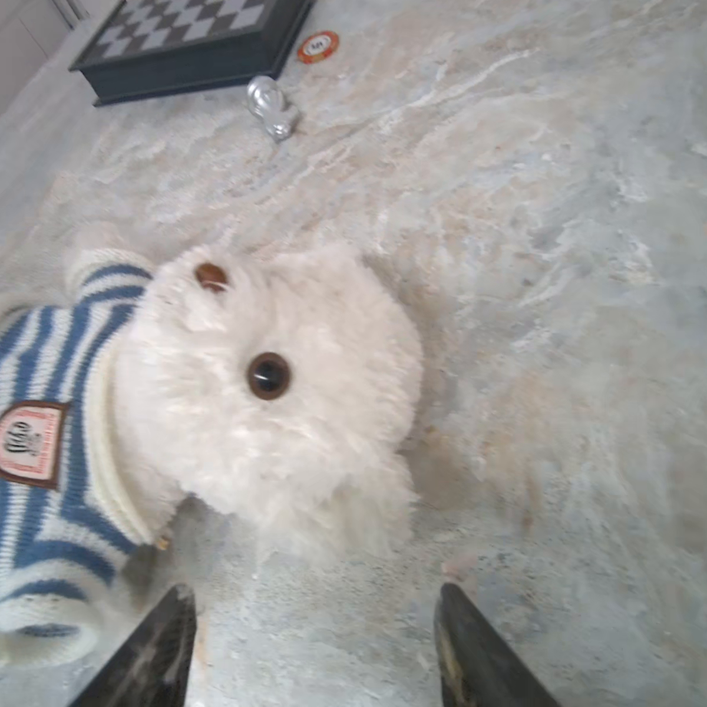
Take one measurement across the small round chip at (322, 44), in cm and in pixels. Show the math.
True size ≈ 4.0 cm
Edges: (298, 55), (338, 38)
Apparent size = √((338 - 298)² + (55 - 38)²) = 43 px
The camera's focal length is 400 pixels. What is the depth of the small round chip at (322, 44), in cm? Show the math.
Depth = focal length × true size / apparent size = 400 × 4.0 / 43 = 37.2 cm
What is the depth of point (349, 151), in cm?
30.2
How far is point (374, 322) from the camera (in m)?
0.153
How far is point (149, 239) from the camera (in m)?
0.333
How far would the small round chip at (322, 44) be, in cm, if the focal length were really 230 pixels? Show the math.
Depth = focal length × true size / apparent size = 230 × 4.0 / 43 = 21.4 cm
